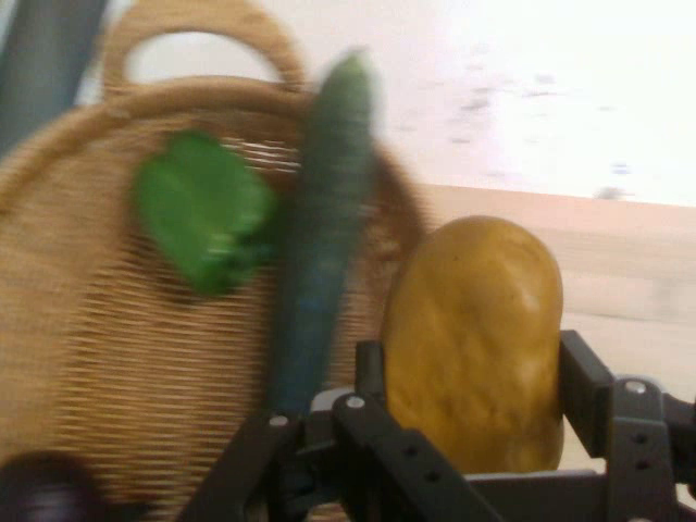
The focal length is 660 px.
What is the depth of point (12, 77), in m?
0.410
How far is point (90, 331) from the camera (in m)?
0.377
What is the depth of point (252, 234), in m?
0.340
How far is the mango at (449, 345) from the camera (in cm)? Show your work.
Real span ~ 4.5 cm
Opposite edges: (383, 345), (559, 345)
Span in pixels = 559 - 383 = 176 px
Depth = focal length * real span / span in pixels = 660 * 4.5 / 176 = 16.9 cm
